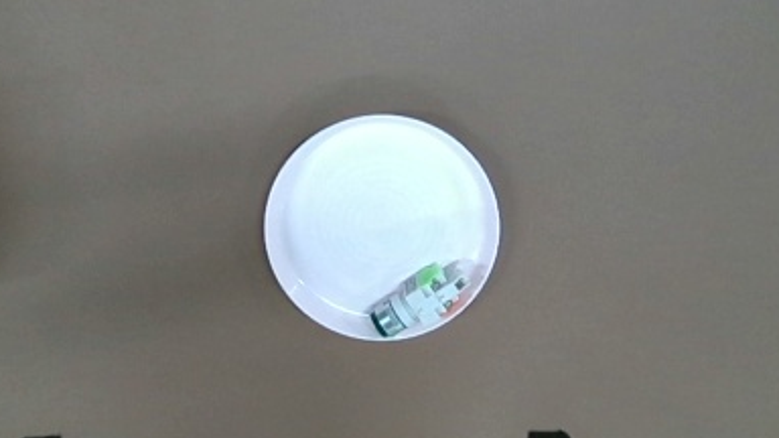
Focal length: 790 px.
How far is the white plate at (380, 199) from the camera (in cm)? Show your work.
True size ≈ 18.4 cm
Opposite edges: (264, 228), (498, 228)
Apparent size = 498 - 264 = 234 px
Depth = focal length * true size / apparent size = 790 * 18.4 / 234 = 62.1 cm
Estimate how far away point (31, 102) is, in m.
0.625
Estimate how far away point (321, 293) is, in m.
0.643
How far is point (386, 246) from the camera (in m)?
0.634
